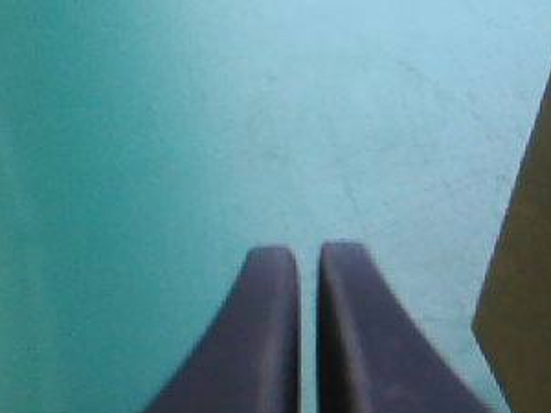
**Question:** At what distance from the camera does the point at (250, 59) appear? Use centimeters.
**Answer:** about 49.6cm

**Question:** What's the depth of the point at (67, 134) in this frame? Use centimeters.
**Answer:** about 48.1cm

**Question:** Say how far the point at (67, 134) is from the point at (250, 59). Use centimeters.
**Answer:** about 10.6cm

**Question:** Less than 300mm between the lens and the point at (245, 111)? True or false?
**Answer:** false

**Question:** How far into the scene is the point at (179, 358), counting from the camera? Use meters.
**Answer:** about 0.417m

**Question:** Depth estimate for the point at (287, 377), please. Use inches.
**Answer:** about 3.8in

